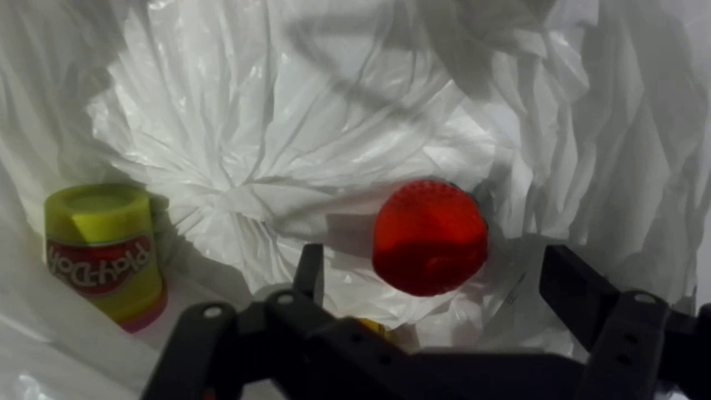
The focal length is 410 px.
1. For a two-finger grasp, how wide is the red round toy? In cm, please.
~4.4cm
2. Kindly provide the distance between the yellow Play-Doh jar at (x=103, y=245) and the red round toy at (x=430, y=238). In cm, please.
~12.9cm
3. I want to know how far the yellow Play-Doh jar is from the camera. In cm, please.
~16.3cm
